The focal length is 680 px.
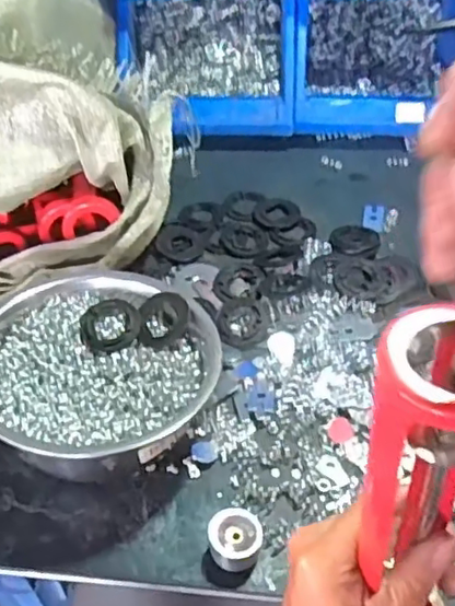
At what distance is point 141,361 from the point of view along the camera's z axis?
52.1cm

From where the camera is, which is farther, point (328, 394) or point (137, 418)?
point (328, 394)

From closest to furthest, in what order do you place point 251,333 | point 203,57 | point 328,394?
point 328,394, point 251,333, point 203,57

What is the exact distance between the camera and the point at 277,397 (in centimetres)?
55.2

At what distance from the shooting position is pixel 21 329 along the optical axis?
53.1 cm

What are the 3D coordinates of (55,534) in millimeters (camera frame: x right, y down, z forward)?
(-125, 168, 474)

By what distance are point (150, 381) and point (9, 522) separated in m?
0.147

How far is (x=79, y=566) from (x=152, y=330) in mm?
186

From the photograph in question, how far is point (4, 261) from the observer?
634 mm

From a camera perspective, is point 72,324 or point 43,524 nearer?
point 43,524

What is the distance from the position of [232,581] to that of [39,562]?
0.139 m

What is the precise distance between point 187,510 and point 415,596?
21.6cm

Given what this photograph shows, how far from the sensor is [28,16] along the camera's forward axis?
26.82 inches

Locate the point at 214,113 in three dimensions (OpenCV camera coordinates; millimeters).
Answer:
(-15, -216, 792)

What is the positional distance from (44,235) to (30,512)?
0.261 metres

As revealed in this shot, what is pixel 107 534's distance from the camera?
476mm

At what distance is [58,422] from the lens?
485 mm

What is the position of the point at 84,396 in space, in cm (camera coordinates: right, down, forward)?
(-11.0, 7.2, 51.2)

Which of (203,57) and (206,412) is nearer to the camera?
(206,412)

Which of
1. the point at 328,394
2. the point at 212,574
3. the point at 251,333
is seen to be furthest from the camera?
the point at 251,333

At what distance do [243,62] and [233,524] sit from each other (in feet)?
1.794

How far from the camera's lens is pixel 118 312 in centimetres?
55.7

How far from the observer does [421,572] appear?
308mm
